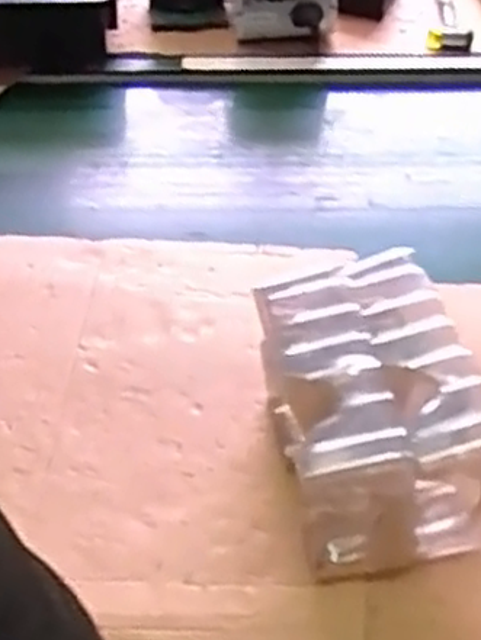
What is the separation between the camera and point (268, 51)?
106.6cm

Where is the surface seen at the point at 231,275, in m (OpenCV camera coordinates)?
(-0.008, -0.040, 0.864)

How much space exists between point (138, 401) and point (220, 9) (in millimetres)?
538

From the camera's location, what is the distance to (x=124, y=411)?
77.0cm

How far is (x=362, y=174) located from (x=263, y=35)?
23.5cm

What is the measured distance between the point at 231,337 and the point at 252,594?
0.21 meters

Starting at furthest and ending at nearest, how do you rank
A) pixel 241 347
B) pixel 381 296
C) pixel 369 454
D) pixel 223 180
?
pixel 223 180 → pixel 241 347 → pixel 381 296 → pixel 369 454

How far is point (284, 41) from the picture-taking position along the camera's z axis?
1.08 meters

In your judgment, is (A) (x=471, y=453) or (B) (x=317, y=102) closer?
(A) (x=471, y=453)

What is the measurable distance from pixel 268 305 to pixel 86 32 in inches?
19.72

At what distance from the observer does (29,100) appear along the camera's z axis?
1.02 meters

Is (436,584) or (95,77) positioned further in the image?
(95,77)

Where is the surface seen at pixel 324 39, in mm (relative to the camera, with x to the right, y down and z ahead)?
(95, -315, 1067)

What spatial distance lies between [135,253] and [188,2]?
37.8cm

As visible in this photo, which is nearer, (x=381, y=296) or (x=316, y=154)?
(x=381, y=296)

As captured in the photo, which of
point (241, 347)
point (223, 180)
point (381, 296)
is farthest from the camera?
point (223, 180)

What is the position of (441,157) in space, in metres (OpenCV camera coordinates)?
(0.205, -0.166, 0.980)

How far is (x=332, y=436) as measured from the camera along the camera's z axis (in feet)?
2.00

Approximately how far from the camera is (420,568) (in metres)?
0.69

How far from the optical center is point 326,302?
26.72 inches

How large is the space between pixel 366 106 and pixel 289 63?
100mm

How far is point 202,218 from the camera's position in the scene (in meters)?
0.97

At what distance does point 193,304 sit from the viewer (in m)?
0.84
